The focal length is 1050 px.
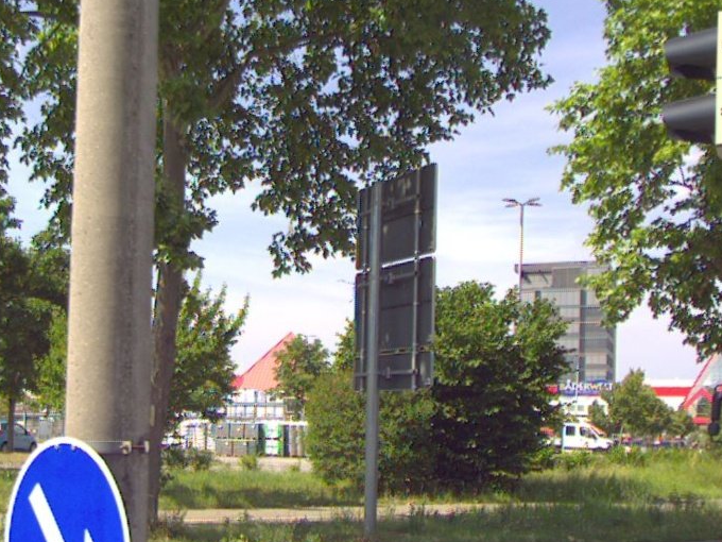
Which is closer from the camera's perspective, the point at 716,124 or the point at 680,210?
the point at 716,124

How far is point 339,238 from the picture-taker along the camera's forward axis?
17725 millimetres

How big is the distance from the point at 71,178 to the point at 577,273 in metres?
11.5

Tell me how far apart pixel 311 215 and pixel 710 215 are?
9.26 m

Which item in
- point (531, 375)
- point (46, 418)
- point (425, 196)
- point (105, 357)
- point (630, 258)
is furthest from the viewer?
point (531, 375)

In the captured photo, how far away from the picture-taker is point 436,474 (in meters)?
26.3

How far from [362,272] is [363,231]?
21.8 inches

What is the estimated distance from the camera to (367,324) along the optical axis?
14955mm

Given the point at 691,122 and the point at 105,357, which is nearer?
the point at 691,122

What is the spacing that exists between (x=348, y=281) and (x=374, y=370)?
1.49m

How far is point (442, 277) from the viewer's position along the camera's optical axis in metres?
27.3

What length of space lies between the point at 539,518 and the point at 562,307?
10326 millimetres

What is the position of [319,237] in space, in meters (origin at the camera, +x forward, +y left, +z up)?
(16.80, 0.69, 0.50)

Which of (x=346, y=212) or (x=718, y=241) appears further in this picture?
(x=718, y=241)

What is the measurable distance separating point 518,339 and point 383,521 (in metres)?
11.4

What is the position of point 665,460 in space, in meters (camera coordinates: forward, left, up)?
(31.36, -8.63, -5.31)

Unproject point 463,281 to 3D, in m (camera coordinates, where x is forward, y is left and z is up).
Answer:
(28.03, -2.57, -0.29)

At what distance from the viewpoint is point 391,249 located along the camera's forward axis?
15.1 metres

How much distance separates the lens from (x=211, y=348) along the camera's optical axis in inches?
819

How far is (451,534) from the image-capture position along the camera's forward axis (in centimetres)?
1342

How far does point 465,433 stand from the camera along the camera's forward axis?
24.8 m

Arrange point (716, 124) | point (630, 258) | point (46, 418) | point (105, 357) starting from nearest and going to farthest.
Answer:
point (46, 418), point (716, 124), point (105, 357), point (630, 258)

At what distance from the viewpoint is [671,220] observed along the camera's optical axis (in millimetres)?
23176
